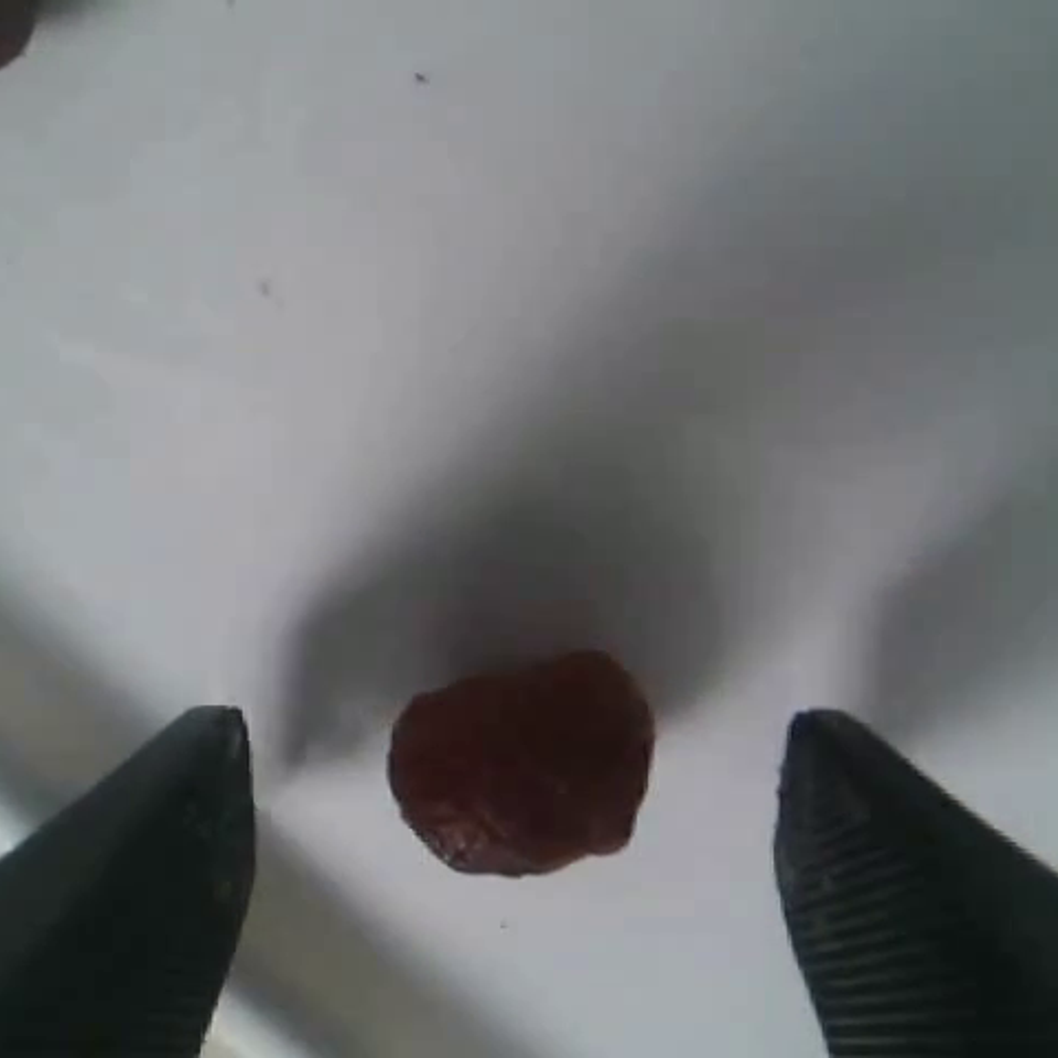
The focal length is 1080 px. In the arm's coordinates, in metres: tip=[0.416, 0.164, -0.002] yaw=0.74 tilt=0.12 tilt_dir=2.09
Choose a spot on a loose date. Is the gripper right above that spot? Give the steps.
Loose date: pixel (523, 761)
Spot straight below the gripper: (529, 791)
Error right in the image ≈ -0.001 m
Error up in the image ≈ 0.008 m
Image right, in the arm's axes = (cos(yaw), sin(yaw)) = (cos(0.74), sin(0.74)) = (0.738, 0.674)
Image up, in the arm's axes = (-sin(yaw), cos(yaw)) = (-0.674, 0.738)
Move = error right · image right + error up · image up = -0.001 · (0.738, 0.674) + 0.008 · (-0.674, 0.738) = (-0.006, 0.005) m
New position = tip + move = (0.416, 0.164) + (-0.006, 0.005) = (0.410, 0.169) m
Distance to move = √((-0.006)² + 0.005²) = 0.008 m
Lined up (within 0.02 m)? 0.008 < 0.02, so yes
